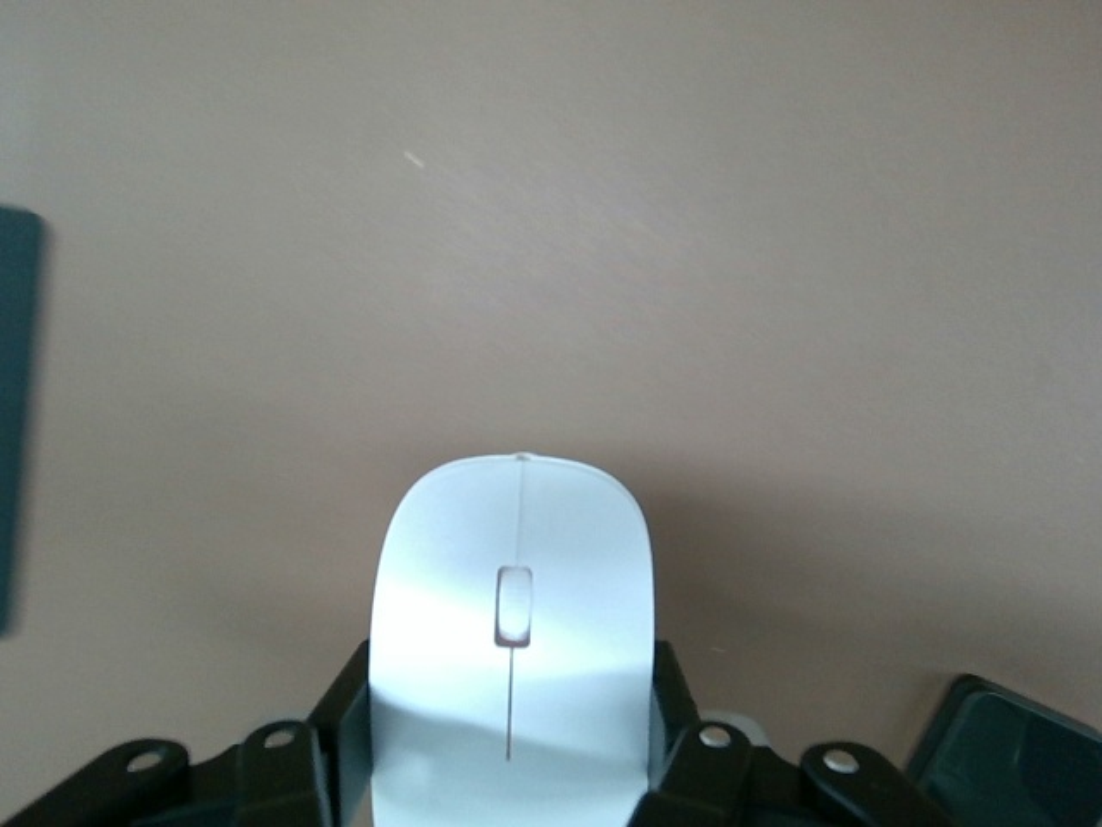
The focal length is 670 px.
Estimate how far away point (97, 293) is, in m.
0.303
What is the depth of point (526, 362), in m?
0.292
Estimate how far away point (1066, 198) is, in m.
0.267
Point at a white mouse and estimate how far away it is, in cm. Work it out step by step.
Location: (510, 667)
Opposite edges: (371, 640), (653, 640)
Span in the image = 653 - 371 = 282 px
True span ~ 5.5 cm
Depth = focal length * true span / span in the image = 670 * 5.5 / 282 = 13.1 cm
